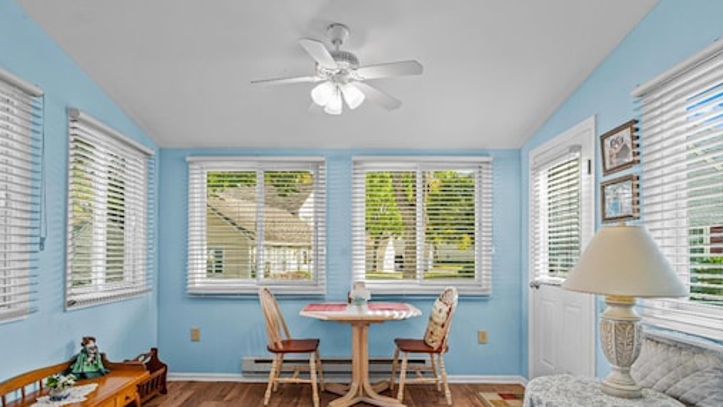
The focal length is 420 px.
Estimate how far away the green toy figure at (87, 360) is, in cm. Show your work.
Endpoints: (87, 336), (87, 379)
Actual size ≈ 28.4 cm
Size in pixels = 379 − 336 = 43 px
Distance = focal length × actual size / size in pixels = 420 × 28.4 / 43 = 277.4 cm
